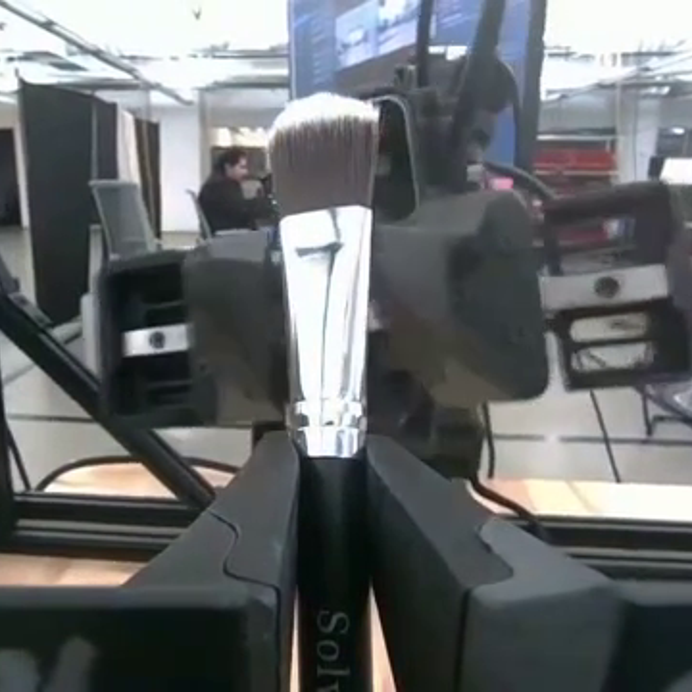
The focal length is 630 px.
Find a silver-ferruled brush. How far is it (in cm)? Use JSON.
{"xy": [325, 127], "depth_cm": 10.5}
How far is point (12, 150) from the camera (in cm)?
388.1
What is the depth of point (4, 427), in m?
0.507
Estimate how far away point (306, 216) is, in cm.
10.7
